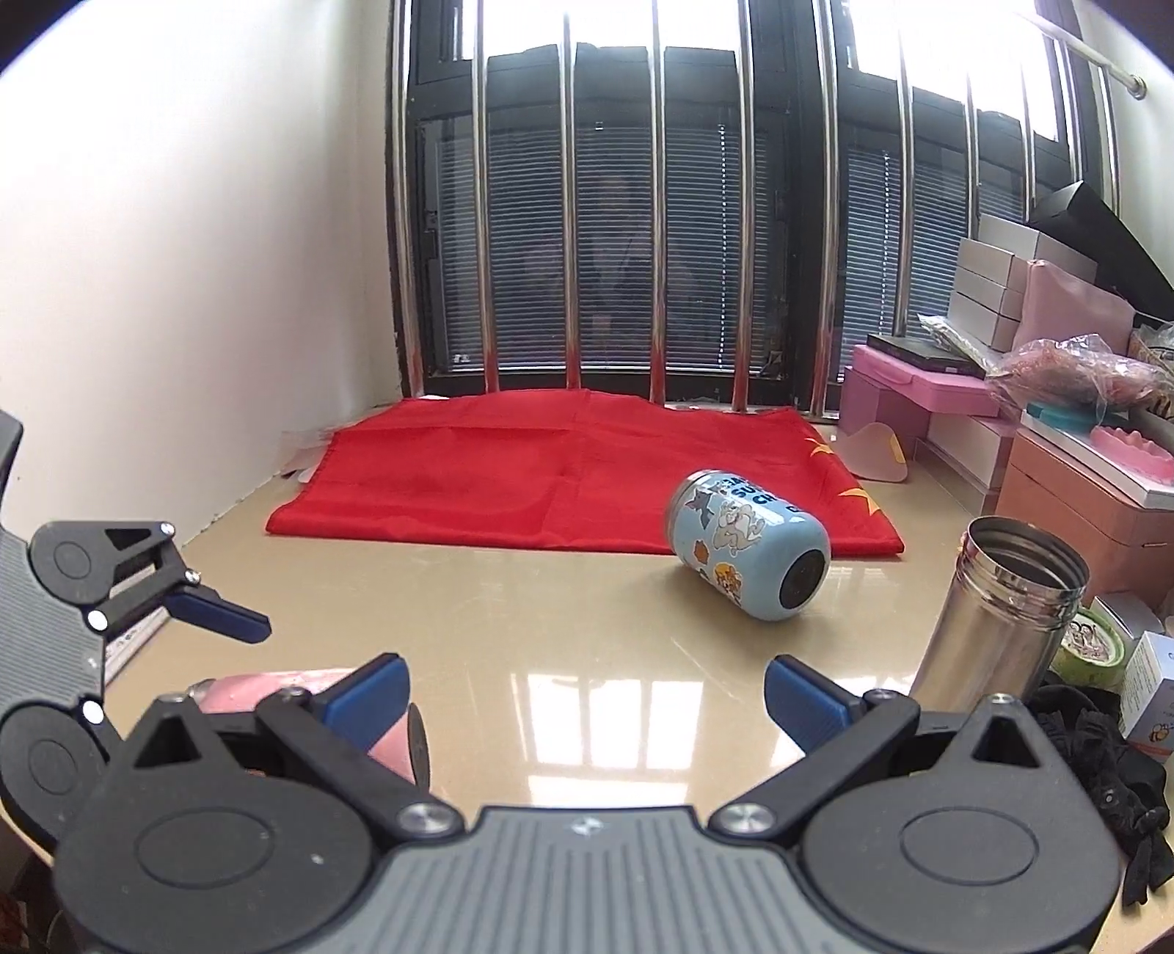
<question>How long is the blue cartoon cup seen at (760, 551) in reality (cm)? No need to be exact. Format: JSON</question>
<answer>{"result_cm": 13}</answer>
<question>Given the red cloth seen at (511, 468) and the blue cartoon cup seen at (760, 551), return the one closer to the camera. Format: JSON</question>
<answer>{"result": "blue cartoon cup"}</answer>
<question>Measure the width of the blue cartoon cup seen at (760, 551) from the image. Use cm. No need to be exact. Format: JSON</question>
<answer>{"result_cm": 8}</answer>
